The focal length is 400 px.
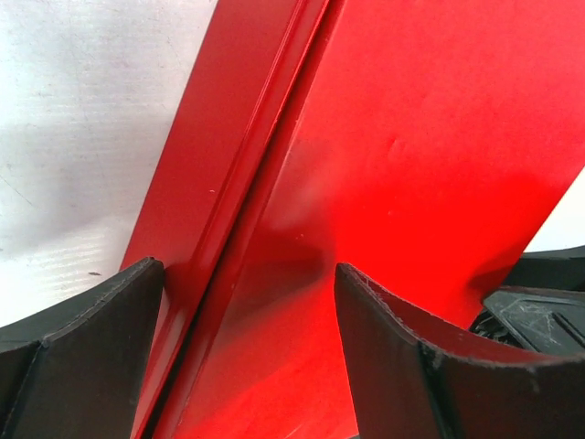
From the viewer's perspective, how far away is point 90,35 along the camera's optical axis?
135 mm

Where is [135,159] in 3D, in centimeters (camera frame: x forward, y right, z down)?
(16.3, -6.7, -2.5)

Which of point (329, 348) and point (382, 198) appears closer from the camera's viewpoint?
point (382, 198)

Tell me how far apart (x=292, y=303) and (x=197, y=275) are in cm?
4.0

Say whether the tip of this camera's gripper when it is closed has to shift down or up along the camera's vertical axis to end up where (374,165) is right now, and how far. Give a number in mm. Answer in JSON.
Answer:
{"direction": "up", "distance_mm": 38}

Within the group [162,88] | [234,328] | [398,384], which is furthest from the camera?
[162,88]

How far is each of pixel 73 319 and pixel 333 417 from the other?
16.7cm

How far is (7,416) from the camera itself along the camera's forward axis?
0.057 metres

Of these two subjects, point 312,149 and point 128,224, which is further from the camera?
point 128,224

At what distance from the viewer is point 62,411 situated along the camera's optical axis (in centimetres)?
7.3

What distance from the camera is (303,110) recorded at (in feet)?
0.384

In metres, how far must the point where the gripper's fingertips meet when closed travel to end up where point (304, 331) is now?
0.038

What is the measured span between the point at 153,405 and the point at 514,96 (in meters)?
0.190

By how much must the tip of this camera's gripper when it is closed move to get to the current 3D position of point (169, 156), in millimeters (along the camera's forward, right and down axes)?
(14, -34, -45)

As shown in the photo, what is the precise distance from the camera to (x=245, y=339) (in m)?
0.142

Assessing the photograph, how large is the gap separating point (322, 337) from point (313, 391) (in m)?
0.034

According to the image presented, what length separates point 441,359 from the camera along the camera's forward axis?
6.3 centimetres

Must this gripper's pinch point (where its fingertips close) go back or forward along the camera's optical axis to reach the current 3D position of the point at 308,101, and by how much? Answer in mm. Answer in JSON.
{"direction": "back", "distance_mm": 31}

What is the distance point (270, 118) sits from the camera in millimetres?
119

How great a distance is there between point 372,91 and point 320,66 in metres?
0.024

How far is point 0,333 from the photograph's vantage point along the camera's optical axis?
0.243ft

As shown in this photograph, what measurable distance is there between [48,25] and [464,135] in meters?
0.161

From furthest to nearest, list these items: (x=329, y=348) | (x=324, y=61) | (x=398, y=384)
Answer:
(x=329, y=348) → (x=324, y=61) → (x=398, y=384)

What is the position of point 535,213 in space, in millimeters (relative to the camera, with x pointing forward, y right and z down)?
(243, 142, -3)

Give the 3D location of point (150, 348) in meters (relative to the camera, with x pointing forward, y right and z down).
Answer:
(0.135, -0.050, 0.046)

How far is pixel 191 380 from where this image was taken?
5.33 inches

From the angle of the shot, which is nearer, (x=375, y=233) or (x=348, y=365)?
(x=348, y=365)
